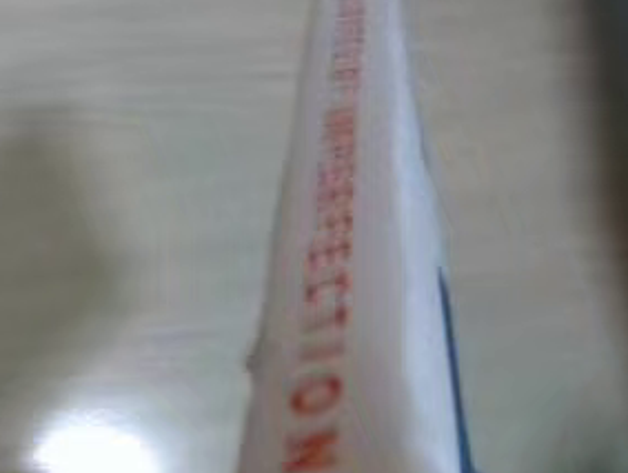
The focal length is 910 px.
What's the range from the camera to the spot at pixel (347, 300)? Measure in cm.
9.2 centimeters
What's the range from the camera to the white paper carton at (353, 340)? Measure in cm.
8.7 centimeters
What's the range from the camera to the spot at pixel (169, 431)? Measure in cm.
61.3 centimeters
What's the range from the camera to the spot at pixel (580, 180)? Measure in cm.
83.4 centimeters
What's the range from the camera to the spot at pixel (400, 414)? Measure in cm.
7.9 centimeters
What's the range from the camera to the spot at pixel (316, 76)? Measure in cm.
13.8 centimeters
